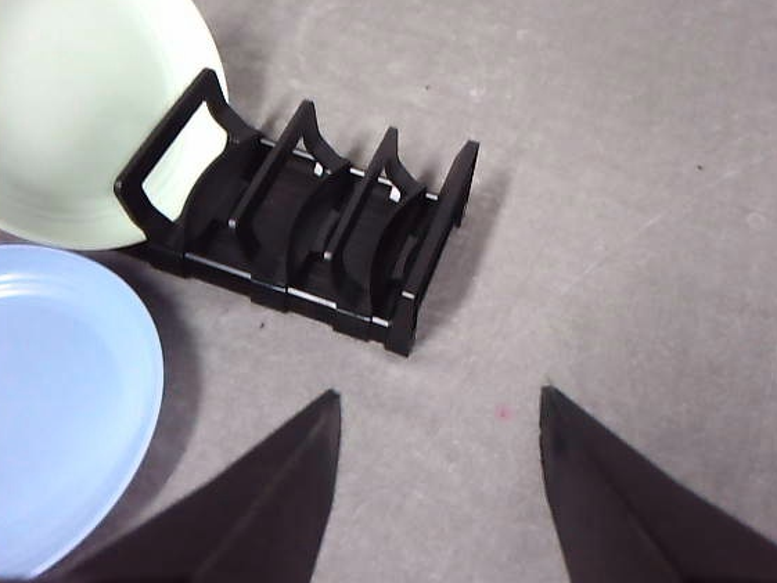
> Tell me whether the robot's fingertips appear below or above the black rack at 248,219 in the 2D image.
below
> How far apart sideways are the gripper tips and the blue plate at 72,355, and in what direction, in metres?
0.214 metres to the left
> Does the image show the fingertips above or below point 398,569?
above
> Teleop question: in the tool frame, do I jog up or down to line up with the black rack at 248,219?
down
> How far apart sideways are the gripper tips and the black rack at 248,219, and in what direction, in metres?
0.108 metres to the left
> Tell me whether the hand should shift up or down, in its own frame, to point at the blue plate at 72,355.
down
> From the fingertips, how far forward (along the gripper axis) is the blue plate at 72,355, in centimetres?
21.7 centimetres
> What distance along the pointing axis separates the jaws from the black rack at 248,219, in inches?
9.3 inches
